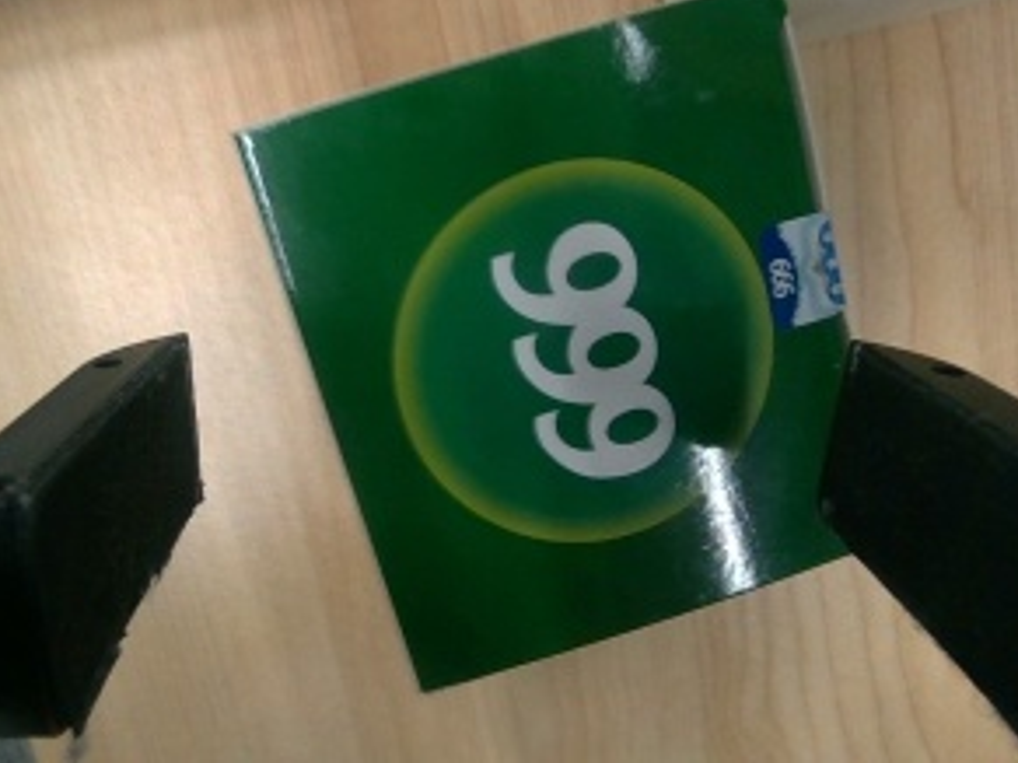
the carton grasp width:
2.9 in.
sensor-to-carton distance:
4.3 in.
